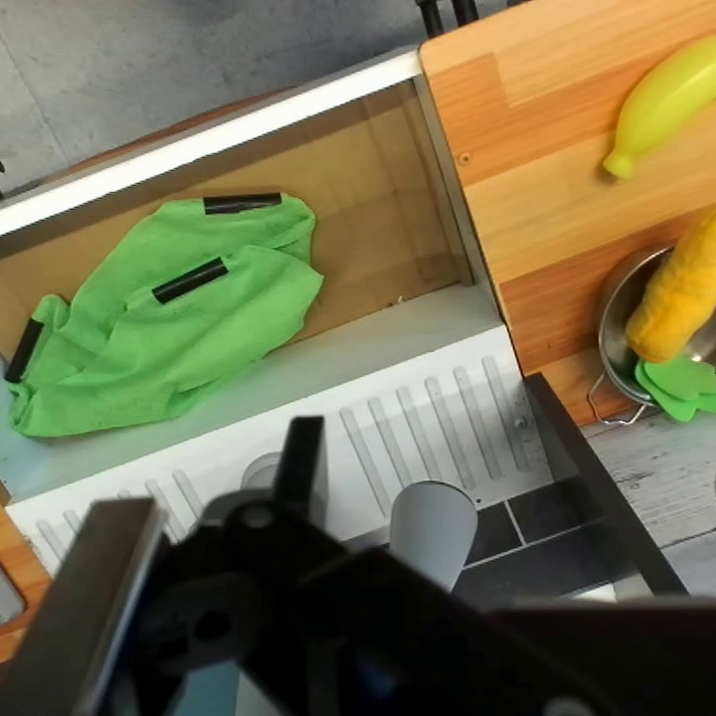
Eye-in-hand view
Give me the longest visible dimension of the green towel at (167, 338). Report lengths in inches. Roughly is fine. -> It measures roughly 10 in.
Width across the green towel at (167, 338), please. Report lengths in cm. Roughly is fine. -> I'd put it at 11 cm.
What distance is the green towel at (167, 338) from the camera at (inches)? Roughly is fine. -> About 19 in.
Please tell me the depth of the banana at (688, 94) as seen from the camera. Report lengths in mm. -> Approximately 351 mm.
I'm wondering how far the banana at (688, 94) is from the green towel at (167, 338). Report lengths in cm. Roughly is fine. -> roughly 34 cm
